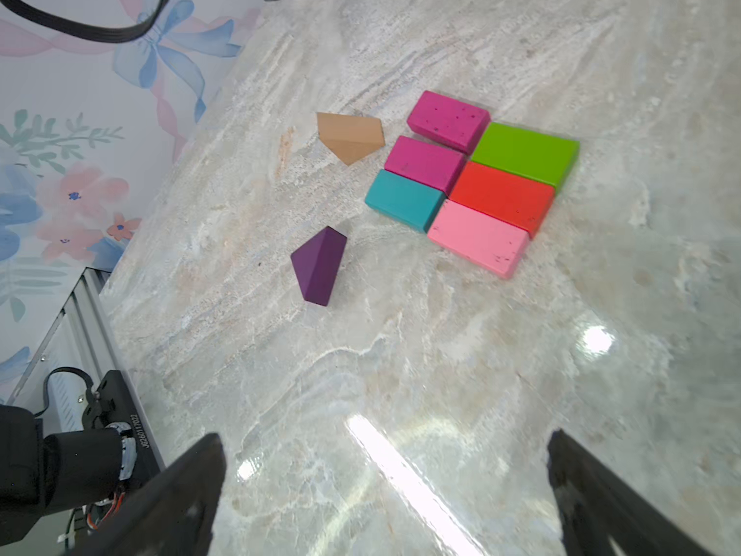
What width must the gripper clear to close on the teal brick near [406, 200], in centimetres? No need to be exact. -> 3
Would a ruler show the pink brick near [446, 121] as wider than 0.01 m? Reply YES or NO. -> YES
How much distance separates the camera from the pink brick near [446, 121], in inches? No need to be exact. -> 10
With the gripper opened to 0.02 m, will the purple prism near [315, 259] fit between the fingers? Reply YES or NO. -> NO
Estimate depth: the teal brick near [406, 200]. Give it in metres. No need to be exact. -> 0.25
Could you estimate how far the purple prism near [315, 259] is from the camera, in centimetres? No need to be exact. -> 26
